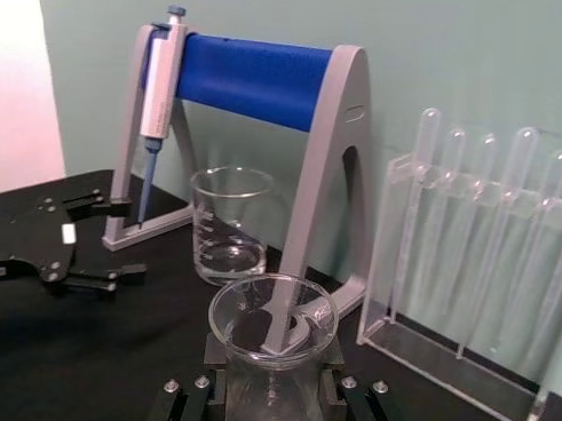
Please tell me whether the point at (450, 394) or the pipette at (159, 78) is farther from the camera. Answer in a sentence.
Between the point at (450, 394) and the pipette at (159, 78), the one lying at greater depth is the pipette at (159, 78).

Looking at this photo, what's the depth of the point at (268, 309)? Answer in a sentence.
The distance from the camera to the point at (268, 309) is 16.7 cm.

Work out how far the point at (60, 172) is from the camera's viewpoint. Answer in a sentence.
Relative to the camera, the point at (60, 172) sits at a depth of 101.7 cm.

